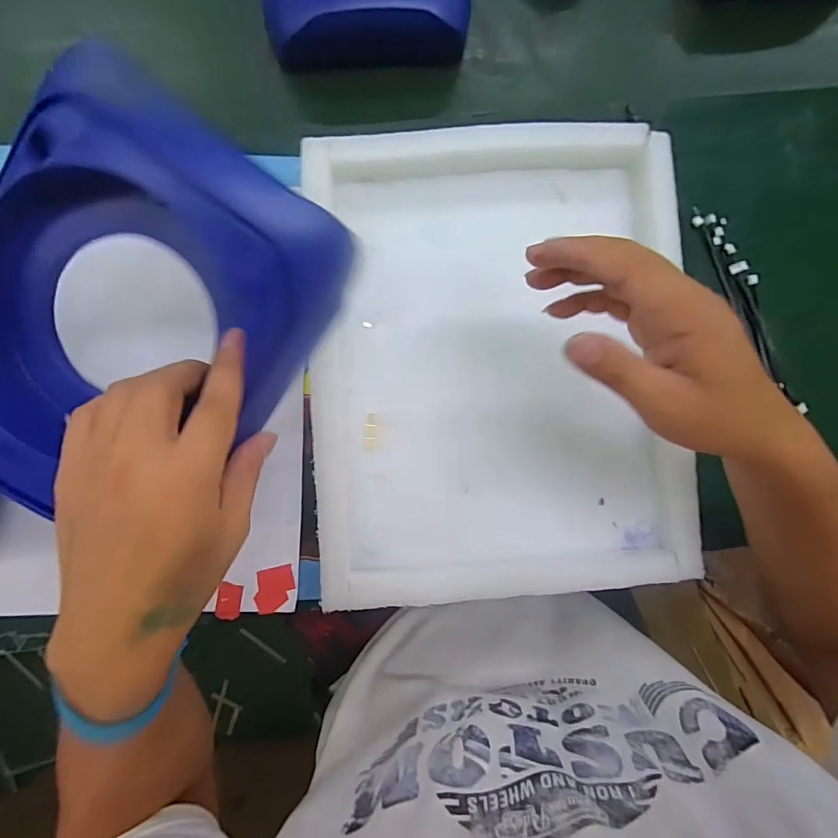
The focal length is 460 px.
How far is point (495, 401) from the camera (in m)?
0.342
